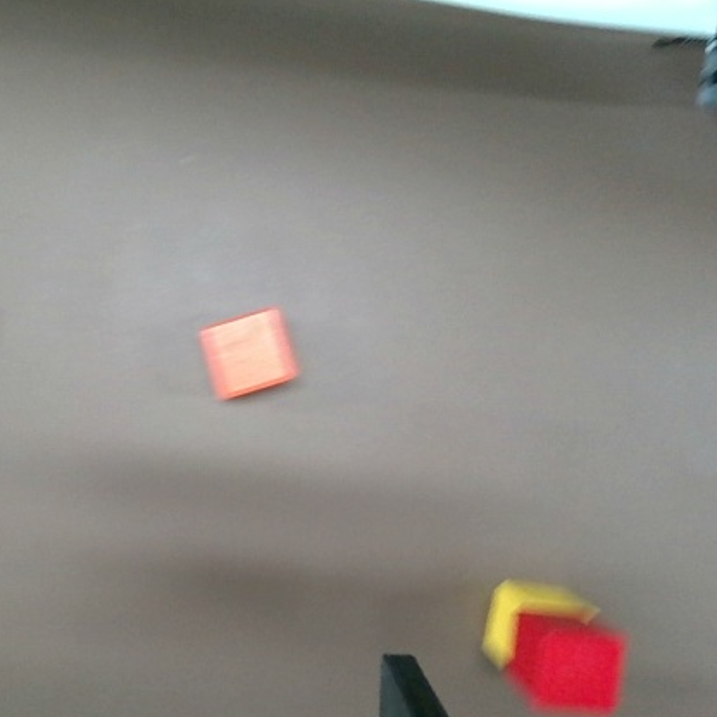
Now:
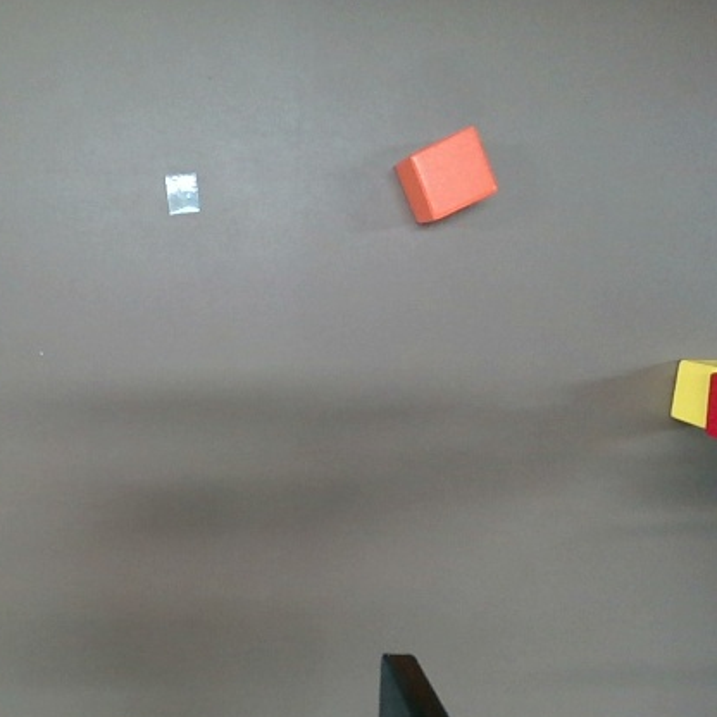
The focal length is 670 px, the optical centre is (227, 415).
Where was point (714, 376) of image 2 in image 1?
[524, 608]
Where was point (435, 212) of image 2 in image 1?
[232, 389]
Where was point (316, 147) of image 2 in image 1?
[129, 301]
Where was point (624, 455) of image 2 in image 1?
[436, 677]
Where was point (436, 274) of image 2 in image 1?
[244, 451]
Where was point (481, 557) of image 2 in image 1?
out of view
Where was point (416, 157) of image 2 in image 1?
[217, 329]
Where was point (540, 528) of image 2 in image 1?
out of view
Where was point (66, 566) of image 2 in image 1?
out of view
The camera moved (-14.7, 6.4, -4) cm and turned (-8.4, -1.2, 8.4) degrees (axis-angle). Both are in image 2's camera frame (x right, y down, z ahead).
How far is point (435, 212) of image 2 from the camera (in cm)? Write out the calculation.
In image 1: (232, 389)
Lens distortion: small
Without the rotation = (232, 389) rotated by (8.4, 1.2, -8.4) degrees = (235, 288)
Disparity in x = 235 - 435 = -200 px
Pixels from centre = 235 - 227 = 8 px
Depth = (focal length * move right - pixels from centre * move ahead) / disparity = (670 * (-14.7) - 8 * (-4)) / (-200) = (-9849 - (-32)) / (-200) = -9817 / (-200) = 49.1 cm
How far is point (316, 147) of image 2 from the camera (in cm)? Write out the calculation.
In image 1: (129, 301)
Lens distortion: small
Without the rotation = (129, 301) rotated by (8.4, 1.2, -8.4) degrees = (117, 213)
Disparity in x = 117 - 316 = -199 px
Pixels from centre = 117 - 227 = -110 px
Depth = (focal length * move right - pixels from centre * move ahead) / disparity = (670 * (-14.7) - (-110) * (-4)) / (-199) = (-9849 - 440) / (-199) = -10289 / (-199) = 51.7 cm
